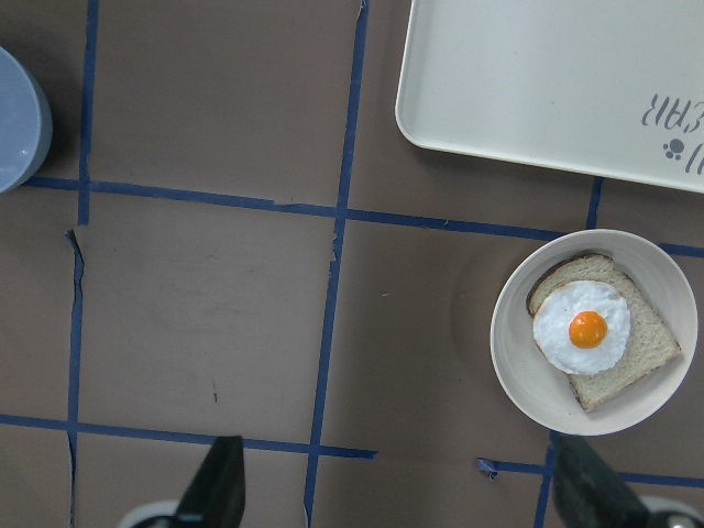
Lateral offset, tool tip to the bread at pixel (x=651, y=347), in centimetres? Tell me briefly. Should be 27.1cm right.
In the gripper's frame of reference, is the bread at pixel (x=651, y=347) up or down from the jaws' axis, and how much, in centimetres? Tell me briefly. It's 5.5cm down.
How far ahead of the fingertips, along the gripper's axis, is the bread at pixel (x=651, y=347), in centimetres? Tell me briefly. Roughly 32.1cm ahead of the tips.
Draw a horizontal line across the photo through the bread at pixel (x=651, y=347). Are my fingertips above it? No.
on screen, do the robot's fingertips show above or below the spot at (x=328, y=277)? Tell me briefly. The robot's fingertips appear below the spot at (x=328, y=277) in the shot.
